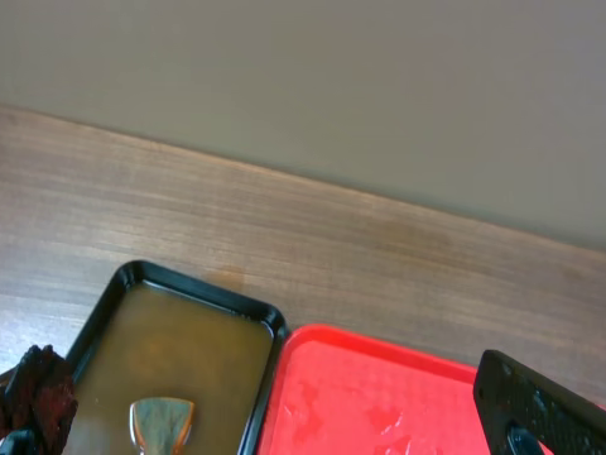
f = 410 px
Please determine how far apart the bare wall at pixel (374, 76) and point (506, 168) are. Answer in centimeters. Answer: Roughly 23.0 centimeters
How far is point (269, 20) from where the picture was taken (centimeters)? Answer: Roughly 43.2 centimeters
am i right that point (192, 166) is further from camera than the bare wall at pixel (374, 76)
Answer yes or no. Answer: Yes
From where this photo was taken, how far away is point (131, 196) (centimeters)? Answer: Roughly 52.1 centimeters
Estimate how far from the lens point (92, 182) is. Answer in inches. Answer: Roughly 20.4 inches
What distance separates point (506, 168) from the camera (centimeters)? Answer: Roughly 56.4 centimeters
